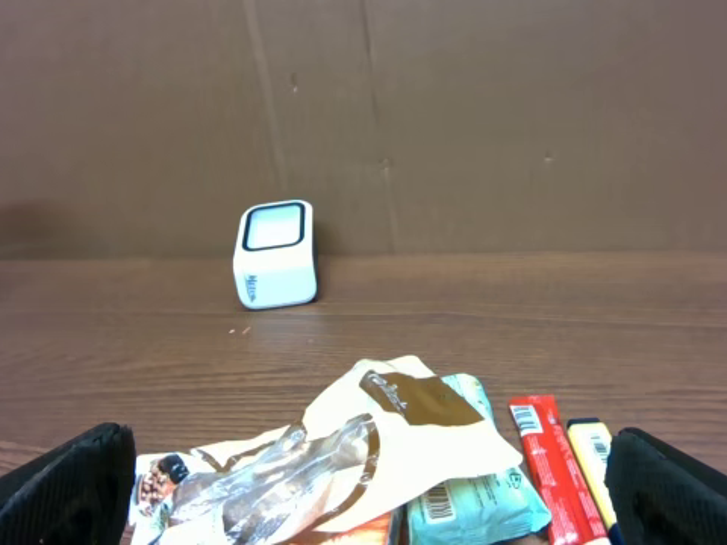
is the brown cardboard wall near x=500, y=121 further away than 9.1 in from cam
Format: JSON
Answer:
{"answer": true}
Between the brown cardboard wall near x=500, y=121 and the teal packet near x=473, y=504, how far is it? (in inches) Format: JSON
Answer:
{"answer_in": 16.7}
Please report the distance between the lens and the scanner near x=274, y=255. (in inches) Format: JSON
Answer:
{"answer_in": 21.6}
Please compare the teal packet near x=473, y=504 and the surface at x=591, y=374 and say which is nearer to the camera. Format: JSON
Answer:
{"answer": "teal packet near x=473, y=504"}
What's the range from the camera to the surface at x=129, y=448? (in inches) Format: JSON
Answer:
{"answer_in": 3.7}
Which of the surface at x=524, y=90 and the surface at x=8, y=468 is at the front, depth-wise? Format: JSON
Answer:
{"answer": "surface at x=8, y=468"}
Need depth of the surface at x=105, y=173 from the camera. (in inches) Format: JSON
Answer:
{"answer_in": 29.8}
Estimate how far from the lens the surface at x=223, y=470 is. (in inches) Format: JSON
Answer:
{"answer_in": 12.9}
